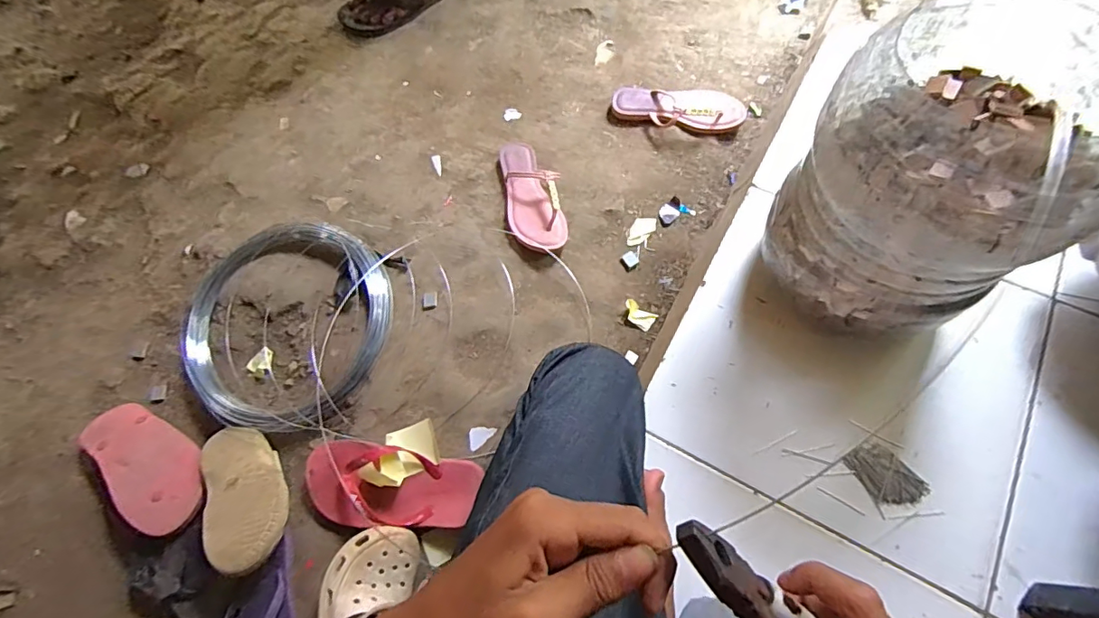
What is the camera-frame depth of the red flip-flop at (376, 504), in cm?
71.1
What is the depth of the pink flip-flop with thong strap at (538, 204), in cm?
86.1
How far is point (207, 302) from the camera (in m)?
0.79
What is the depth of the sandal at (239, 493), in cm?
71.6
